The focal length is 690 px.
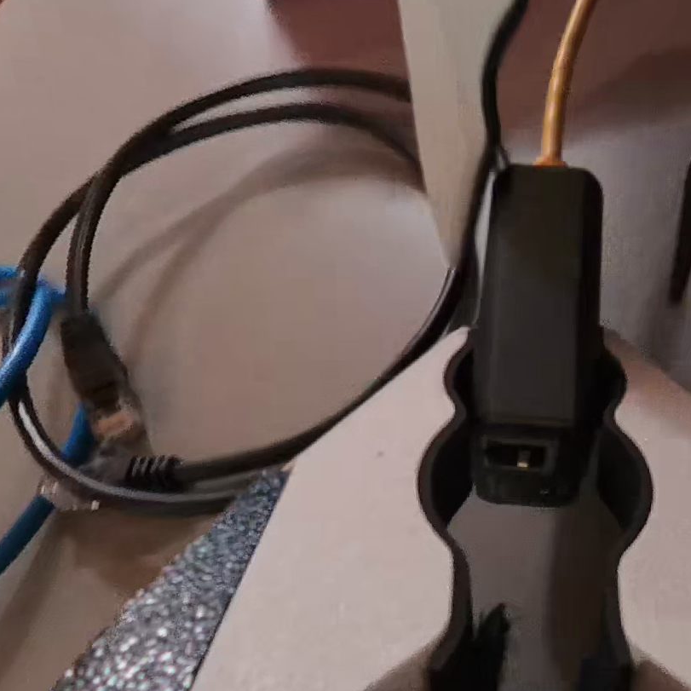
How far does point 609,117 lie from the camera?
215 mm

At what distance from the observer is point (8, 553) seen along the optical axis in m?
0.220

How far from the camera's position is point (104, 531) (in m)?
0.219

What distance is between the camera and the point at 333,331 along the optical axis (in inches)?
8.66

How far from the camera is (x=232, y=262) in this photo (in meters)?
0.259

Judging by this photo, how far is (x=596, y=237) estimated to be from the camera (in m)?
0.118

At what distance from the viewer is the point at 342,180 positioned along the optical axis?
0.256 m

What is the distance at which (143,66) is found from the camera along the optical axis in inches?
14.13
